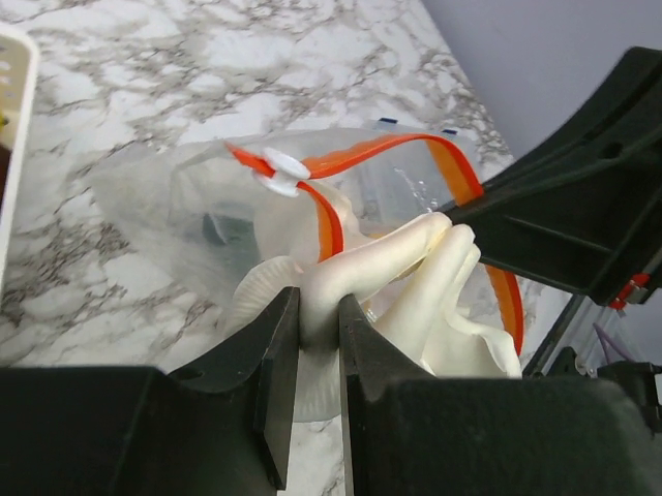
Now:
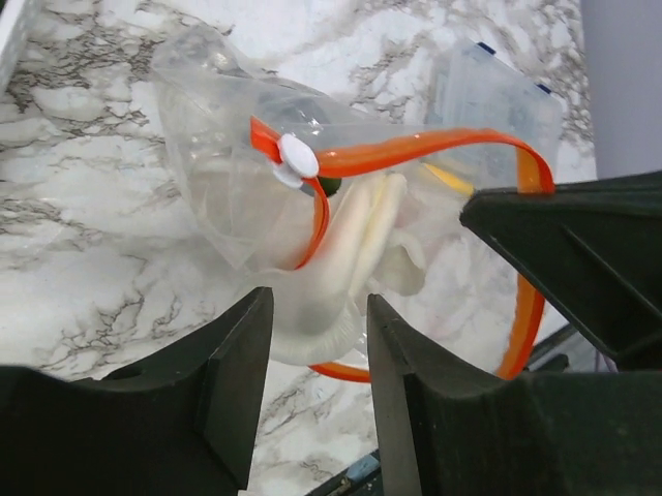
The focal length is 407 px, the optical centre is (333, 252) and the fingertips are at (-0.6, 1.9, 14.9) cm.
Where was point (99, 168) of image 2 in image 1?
[96, 348]
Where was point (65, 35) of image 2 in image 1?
[38, 248]
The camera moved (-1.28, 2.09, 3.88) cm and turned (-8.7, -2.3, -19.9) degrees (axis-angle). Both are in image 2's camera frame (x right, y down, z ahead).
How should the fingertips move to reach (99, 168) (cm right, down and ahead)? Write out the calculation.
Match in image 1: (96, 348)
Lens distortion: small
Without the rotation = (96, 348) rotated by (8.7, 2.3, 19.9) degrees = (112, 204)
Shift in y = 204 - 168 = 36 px
Pixels from centre = 204 - 252 = -48 px
Depth = (focal length * move down - pixels from centre * move ahead) / shift = (407 * 2.09 - (-48) * 3.88) / 36 = (850.63 - (-186.24)) / 36 = 1036.87 / 36 = 28.8 cm
Right of the camera ~ -16.7 cm
Down from the camera ~ -6.1 cm
Offset = (right, down, depth) - fingertips = (-16.7, -6.1, 28.8) - (-0.6, 1.9, 14.9) = (-16.1, -8.0, 13.9) cm
Is that point where the fingertips would close? no
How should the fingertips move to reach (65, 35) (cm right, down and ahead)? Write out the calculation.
Match in image 1: (38, 248)
Lens distortion: small
Without the rotation = (38, 248) rotated by (8.7, 2.3, 19.9) degrees = (83, 89)
Shift in y = 89 - 35 = 54 px
Pixels from centre = 89 - 252 = -163 px
Depth = (focal length * move down - pixels from centre * move ahead) / shift = (407 * 2.09 - (-163) * 3.88) / 54 = (850.63 - (-632.44)) / 54 = 1483.07 / 54 = 27.5 cm
Right of the camera ~ -18.4 cm
Down from the camera ~ -15.0 cm
Offset = (right, down, depth) - fingertips = (-18.4, -15.0, 27.5) - (-0.6, 1.9, 14.9) = (-17.8, -16.9, 12.6) cm
Is that point where the fingertips would close? no
